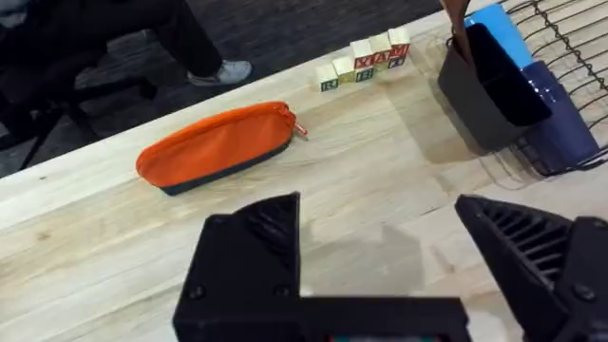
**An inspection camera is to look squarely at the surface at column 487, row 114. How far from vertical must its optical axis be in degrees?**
84

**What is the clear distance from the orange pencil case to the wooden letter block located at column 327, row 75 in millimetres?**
89

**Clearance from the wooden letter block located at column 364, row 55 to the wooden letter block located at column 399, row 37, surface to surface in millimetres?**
29

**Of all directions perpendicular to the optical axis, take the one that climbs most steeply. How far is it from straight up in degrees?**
71

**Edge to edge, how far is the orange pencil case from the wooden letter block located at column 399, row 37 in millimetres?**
191

